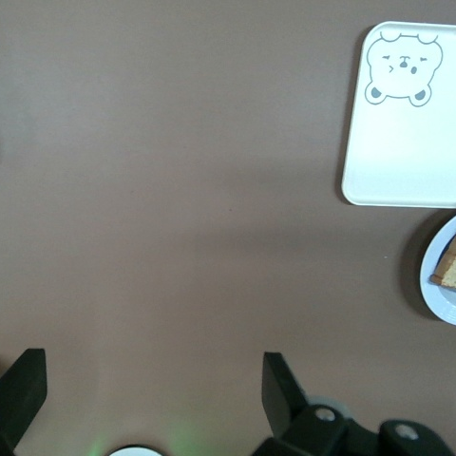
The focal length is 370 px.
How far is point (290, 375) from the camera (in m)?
0.130
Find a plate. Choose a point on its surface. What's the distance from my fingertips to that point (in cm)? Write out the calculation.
Where the fingertips would meet: at (155, 371), depth ≈ 16.4 cm
Plate: at (413, 144), depth ≈ 57.4 cm
Ahead = object depth - fingertip depth = 57.4 - 16.4 = 41.0 cm
Right of the fingertips ≈ 38.0 cm
Down from the fingertips ≈ -19.9 cm
Straight-line distance = sqrt(ahead^2 + right^2 + down^2) = sqrt(41.0^2 + 38.0^2 + (-19.9)^2) = 59.3 cm
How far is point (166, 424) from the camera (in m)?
0.682
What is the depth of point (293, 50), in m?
0.533
